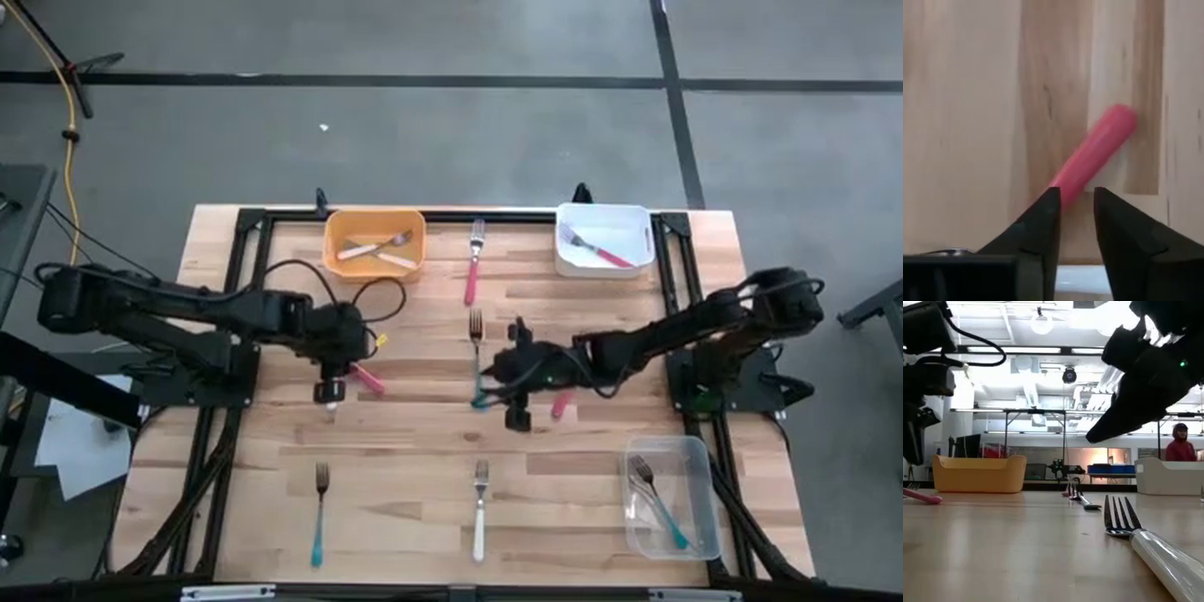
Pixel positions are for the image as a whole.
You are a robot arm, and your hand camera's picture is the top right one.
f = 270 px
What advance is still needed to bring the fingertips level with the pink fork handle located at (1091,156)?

4.3 cm

